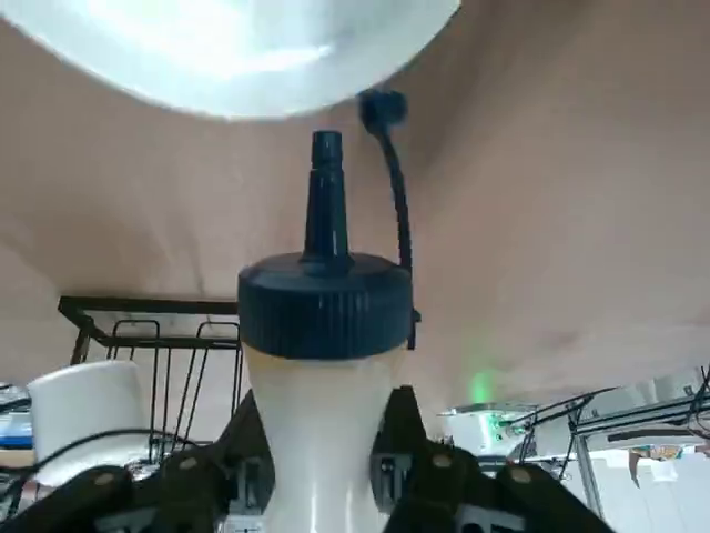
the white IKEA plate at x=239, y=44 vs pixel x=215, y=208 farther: pixel x=215, y=208
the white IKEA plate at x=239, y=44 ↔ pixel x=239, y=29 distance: 0.6 cm
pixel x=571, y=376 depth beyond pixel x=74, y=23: 62.6 cm
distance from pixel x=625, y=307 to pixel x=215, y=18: 49.5 cm
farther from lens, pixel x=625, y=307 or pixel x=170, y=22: pixel x=625, y=307
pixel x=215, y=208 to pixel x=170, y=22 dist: 14.2 cm
